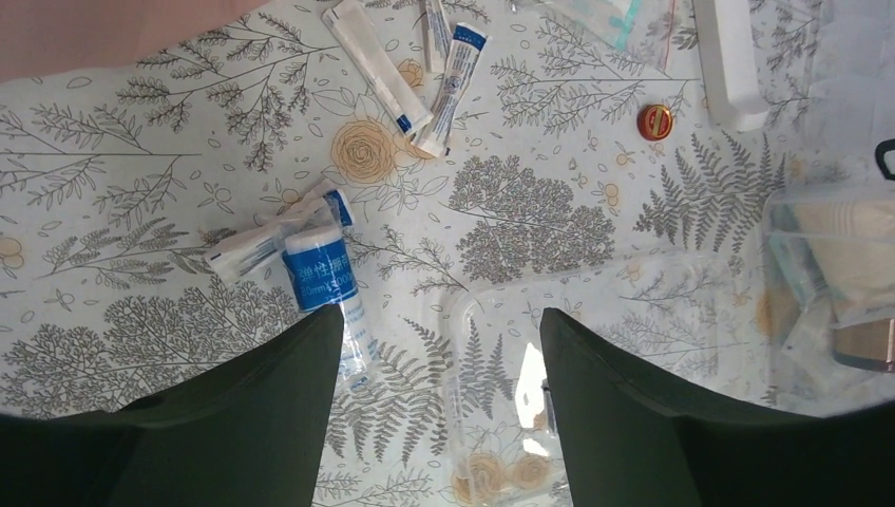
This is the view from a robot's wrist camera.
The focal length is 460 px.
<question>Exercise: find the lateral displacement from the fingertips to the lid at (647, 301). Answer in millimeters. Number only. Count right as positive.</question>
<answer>+154</answer>
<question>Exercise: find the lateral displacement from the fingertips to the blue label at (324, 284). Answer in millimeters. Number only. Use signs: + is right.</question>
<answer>-66</answer>
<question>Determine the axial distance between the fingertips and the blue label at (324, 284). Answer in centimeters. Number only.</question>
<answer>6.5</answer>
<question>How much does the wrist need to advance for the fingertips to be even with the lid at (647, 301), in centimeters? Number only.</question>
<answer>11.7</answer>
